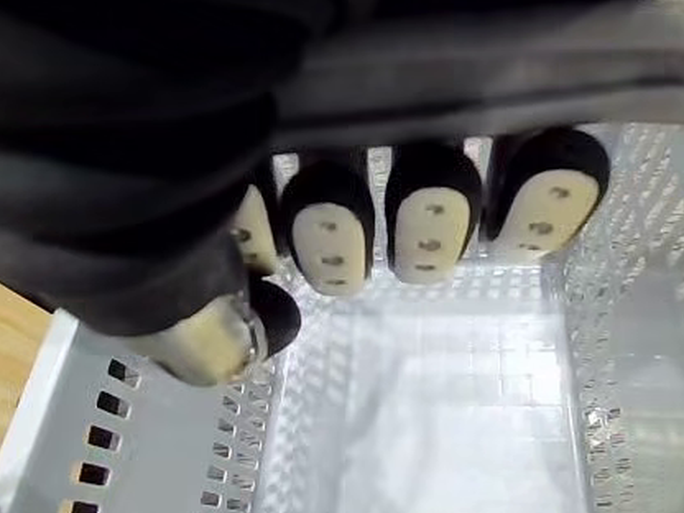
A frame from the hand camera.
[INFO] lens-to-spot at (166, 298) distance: 0.071 m
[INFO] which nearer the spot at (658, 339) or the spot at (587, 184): The spot at (587, 184)
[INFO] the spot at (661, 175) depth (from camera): 0.211 m
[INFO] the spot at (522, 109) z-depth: 0.068 m
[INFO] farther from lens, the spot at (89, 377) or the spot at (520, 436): The spot at (520, 436)
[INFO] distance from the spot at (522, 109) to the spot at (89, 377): 0.182 m
